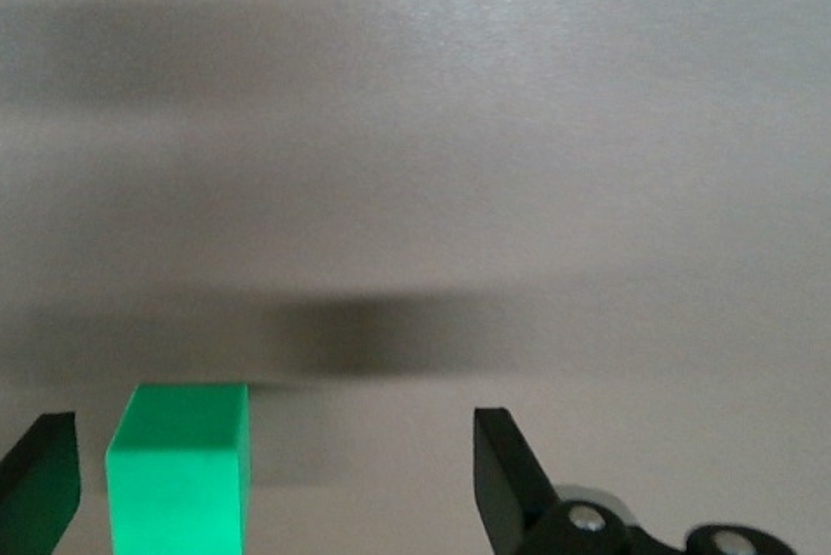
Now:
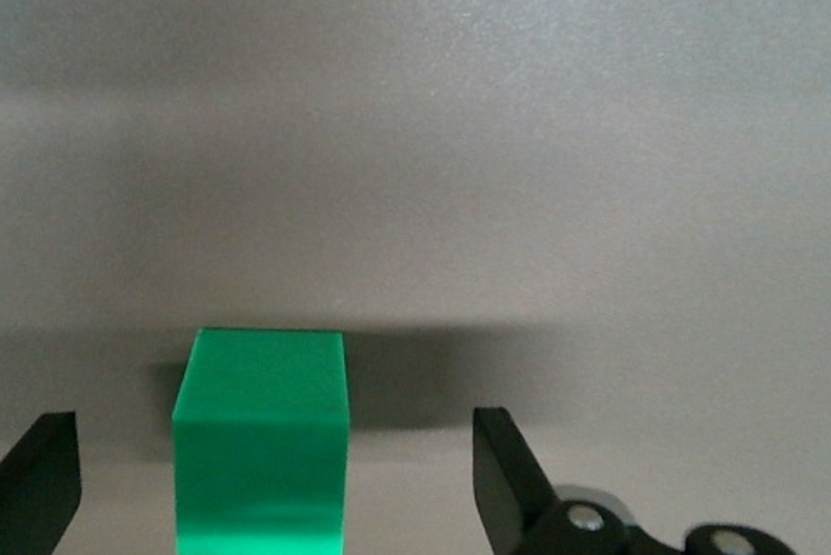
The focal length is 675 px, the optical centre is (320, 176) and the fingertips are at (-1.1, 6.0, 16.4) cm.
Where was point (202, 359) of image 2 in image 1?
[134, 408]
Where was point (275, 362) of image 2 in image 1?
[194, 407]
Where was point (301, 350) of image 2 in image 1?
[214, 401]
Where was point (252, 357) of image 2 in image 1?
[176, 404]
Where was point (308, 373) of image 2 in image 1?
[216, 419]
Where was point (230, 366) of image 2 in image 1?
[155, 414]
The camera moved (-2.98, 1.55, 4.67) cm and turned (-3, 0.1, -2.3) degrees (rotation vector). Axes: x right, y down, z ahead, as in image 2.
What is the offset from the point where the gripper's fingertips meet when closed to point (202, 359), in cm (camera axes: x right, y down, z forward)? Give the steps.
Same point in image 1: (134, 408)
Lens distortion: small
Corrected for the turn = (134, 408) rotated by (3, -0.1, 2.3) degrees = (127, 362)
Parallax in x = 127 - 202 = -75 px
Pixels from centre = 127 - 320 = -193 px
Depth = (focal length * move right - pixels from centre * move ahead) / parallax = (675 * (-2.98) - (-193) * 4.67) / (-75) = (-2011.5 - (-901.31)) / (-75) = -1110.19 / (-75) = 14.8 cm
Right of the camera = (x - centre x) * depth / focal length = (202 - 320) * 14.8 / 675 = -2.6 cm
Down from the camera = (y - centre y) * depth / focal length = (359 - 176) * 14.8 / 675 = 4.0 cm
Offset = (right, down, depth) - fingertips = (-2.6, 4.0, 14.8) - (-1.1, 6.0, 16.4) = (-1.5, -2.0, -1.6) cm
If I closed now, would that point be between the fingertips? no
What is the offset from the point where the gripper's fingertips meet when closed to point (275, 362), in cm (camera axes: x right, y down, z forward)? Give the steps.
Same point in image 1: (194, 407)
Lens distortion: small
Corrected for the turn = (194, 407) rotated by (3, -0.1, 2.3) degrees = (186, 363)
Parallax in x = 186 - 275 = -89 px
Pixels from centre = 186 - 320 = -134 px
Depth = (focal length * move right - pixels from centre * move ahead) / parallax = (675 * (-2.98) - (-134) * 4.67) / (-89) = (-2011.5 - (-625.78)) / (-89) = -1385.72 / (-89) = 15.6 cm
Right of the camera = (x - centre x) * depth / focal length = (275 - 320) * 15.6 / 675 = -1.0 cm
Down from the camera = (y - centre y) * depth / focal length = (362 - 176) * 15.6 / 675 = 4.3 cm
Offset = (right, down, depth) - fingertips = (-1.0, 4.3, 15.6) - (-1.1, 6.0, 16.4) = (0.1, -1.7, -0.8) cm
If I closed now, would that point be between the fingertips? maybe
